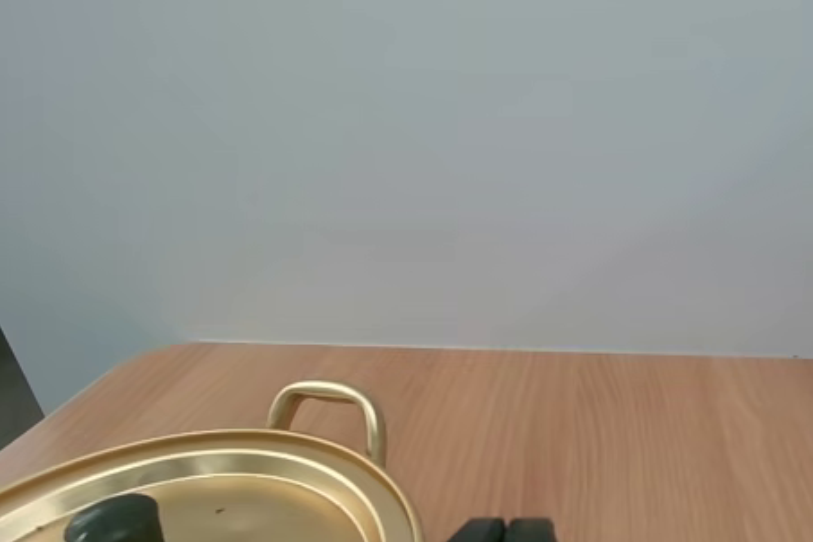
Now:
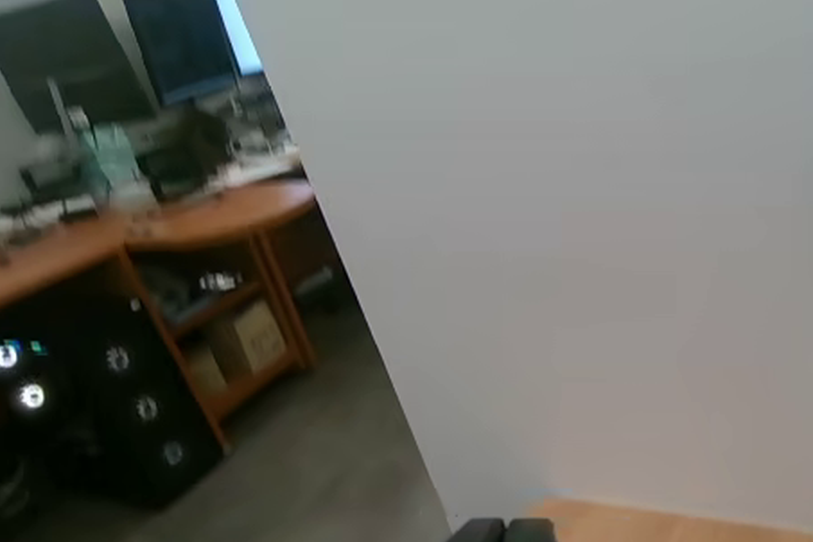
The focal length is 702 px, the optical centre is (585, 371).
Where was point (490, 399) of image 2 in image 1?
[77, 203]
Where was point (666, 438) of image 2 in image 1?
[308, 241]
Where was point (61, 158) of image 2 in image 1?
out of view
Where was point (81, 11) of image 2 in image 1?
out of view
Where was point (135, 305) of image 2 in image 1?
out of view
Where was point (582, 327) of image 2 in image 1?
[192, 85]
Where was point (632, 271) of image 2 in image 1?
[248, 0]
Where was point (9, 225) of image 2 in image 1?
out of view
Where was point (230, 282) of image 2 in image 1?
out of view
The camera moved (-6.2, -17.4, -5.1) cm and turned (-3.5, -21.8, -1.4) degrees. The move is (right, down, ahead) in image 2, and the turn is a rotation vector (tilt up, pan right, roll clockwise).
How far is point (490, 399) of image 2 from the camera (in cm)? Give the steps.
In image 1: (77, 203)
Lens distortion: small
Without the rotation = (77, 203) rotated by (3.5, 21.8, 1.4) degrees = (408, 181)
Shift in y = 181 − 399 = -218 px
Pixels from centre = 181 − 371 = -190 px
Depth = (focal length × move down − pixels from centre × move ahead) / shift = (702 × (-17.4) − (-190) × (-5.1)) / (-218) = (-12214.8 − 969) / (-218) = -13183.8 / (-218) = 60.5 cm
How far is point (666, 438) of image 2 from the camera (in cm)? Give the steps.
In image 1: (308, 241)
Lens distortion: small
Without the rotation = (308, 241) rotated by (3.5, 21.8, 1.4) degrees = (590, 203)
Shift in y = 203 − 438 = -235 px
Pixels from centre = 203 − 371 = -168 px
Depth = (focal length × move down − pixels from centre × move ahead) / shift = (702 × (-17.4) − (-168) × (-5.1)) / (-235) = (-12214.8 − 856.8) / (-235) = -13071.6 / (-235) = 55.6 cm
